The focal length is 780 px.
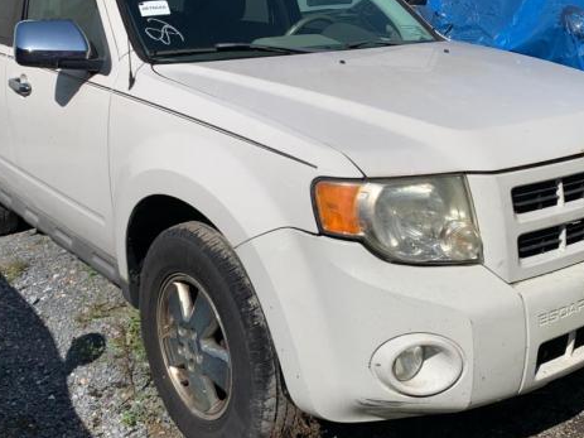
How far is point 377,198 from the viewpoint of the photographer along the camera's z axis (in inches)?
86.1

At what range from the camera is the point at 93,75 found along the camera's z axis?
3.21 metres

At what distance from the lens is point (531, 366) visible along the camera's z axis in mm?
2316

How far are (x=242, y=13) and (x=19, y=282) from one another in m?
2.12

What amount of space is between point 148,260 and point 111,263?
0.48 m

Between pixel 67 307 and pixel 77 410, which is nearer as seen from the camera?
pixel 77 410

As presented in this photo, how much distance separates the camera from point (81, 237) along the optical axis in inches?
141

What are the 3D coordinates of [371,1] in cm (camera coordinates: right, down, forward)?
(40, -110, 393)

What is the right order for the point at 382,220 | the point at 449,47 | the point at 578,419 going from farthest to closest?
the point at 449,47
the point at 578,419
the point at 382,220

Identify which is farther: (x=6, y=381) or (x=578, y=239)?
(x=6, y=381)

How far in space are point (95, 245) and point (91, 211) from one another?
0.55 ft

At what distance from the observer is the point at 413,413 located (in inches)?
91.6

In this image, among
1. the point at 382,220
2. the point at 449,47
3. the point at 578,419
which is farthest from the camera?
the point at 449,47

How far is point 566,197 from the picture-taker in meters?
2.43

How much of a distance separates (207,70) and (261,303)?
103cm

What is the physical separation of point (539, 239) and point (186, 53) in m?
1.58

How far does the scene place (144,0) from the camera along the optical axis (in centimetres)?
325

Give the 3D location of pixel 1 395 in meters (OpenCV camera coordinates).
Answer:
(-1.23, 0.75, 3.34)

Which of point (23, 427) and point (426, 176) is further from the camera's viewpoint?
point (23, 427)

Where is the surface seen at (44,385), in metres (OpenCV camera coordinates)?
(-1.07, 0.72, 3.40)

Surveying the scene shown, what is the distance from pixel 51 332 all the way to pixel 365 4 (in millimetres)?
2255

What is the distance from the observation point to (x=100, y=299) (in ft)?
13.7

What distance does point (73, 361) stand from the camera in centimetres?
358
